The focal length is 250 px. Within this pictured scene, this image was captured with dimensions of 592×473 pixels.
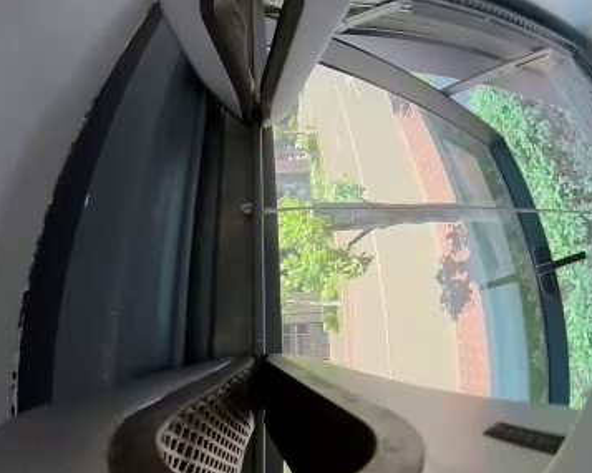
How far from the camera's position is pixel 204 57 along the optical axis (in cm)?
9.6

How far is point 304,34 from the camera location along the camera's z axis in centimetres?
9.5

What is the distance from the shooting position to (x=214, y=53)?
96 millimetres

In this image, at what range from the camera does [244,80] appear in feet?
0.394

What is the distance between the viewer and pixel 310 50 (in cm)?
10.2

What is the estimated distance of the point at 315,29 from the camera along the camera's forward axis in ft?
0.310
